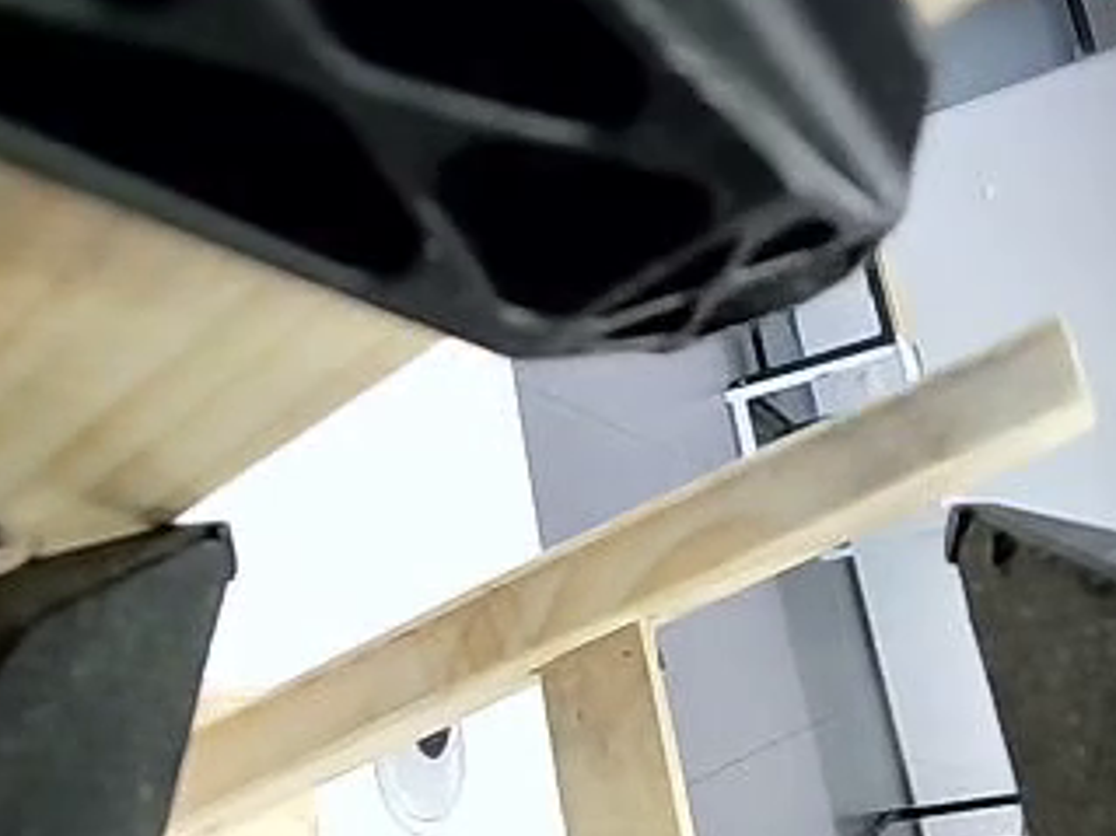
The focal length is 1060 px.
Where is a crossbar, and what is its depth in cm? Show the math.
Location: (673, 554)
Opposite edges: (590, 532), (633, 624)
Apparent size = √((633 - 590)² + (624 - 532)²) = 102 px
Real size ≈ 1.4 cm
Depth = focal length · real size / apparent size = 1060 · 1.4 / 102 = 14.5 cm
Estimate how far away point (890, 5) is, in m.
0.06
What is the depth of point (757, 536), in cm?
13.9
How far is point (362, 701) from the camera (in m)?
0.16
